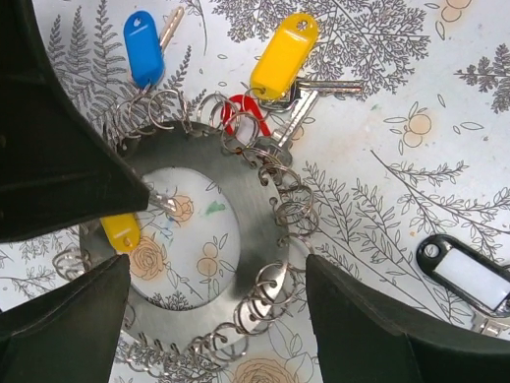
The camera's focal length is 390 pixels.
Suppose the image were accidentally flipped horizontally. Would the yellow key located at [288, 50] then show up to the left or right of the blue key located at [143, 48]?
Answer:
left
Mirror the photo across its vertical centre line. From the yellow key located at [288, 50], which way is the blue key located at [143, 48] now, left or right?
Answer:
right
